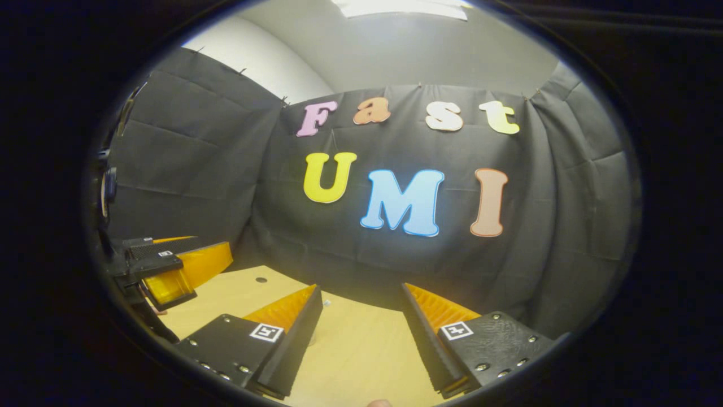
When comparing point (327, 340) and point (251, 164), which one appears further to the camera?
point (251, 164)

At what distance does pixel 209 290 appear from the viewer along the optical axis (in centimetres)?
53.2

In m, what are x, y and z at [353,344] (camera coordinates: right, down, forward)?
(-0.015, 0.437, 0.457)

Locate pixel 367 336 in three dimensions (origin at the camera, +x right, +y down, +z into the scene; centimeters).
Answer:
(3.0, 44.2, 51.5)

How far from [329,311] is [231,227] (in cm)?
85.3

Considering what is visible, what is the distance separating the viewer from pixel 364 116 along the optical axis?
33.86 inches

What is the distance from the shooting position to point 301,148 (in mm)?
1006

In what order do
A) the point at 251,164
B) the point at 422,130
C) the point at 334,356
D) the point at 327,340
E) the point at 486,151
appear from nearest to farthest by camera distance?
the point at 334,356 < the point at 327,340 < the point at 486,151 < the point at 422,130 < the point at 251,164

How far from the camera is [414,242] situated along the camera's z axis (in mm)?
711

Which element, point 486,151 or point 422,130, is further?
point 422,130

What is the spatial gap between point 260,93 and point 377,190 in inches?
55.33

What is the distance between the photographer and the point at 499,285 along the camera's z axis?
55.6cm

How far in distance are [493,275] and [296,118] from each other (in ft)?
4.987

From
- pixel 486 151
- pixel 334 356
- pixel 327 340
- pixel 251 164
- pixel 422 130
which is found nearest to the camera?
pixel 334 356

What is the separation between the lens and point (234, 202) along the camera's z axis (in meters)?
1.003

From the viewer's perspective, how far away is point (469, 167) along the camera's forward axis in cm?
63.4

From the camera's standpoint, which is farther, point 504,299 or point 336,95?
point 336,95

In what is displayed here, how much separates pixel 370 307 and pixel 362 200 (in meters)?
0.540

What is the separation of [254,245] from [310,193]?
543mm

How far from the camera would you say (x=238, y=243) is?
100.1 centimetres

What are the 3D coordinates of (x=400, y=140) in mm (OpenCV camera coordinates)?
(192, -416, 763)

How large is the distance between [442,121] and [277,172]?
98.2 cm

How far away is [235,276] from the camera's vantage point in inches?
29.29
